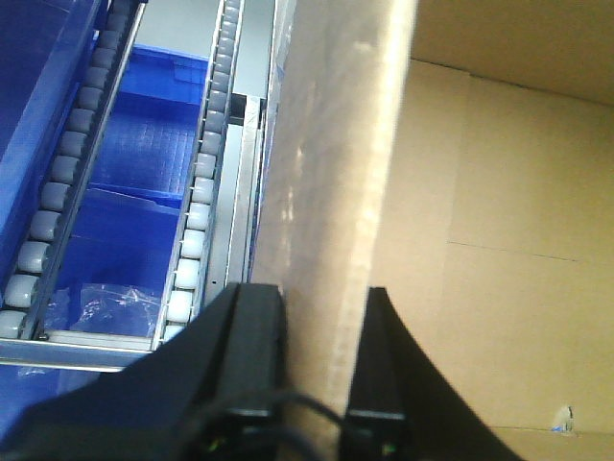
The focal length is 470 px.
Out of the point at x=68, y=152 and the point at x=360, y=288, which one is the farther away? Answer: the point at x=68, y=152
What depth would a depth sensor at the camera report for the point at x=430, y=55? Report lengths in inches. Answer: 13.4 in
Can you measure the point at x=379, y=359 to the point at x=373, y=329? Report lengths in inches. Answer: 0.4 in
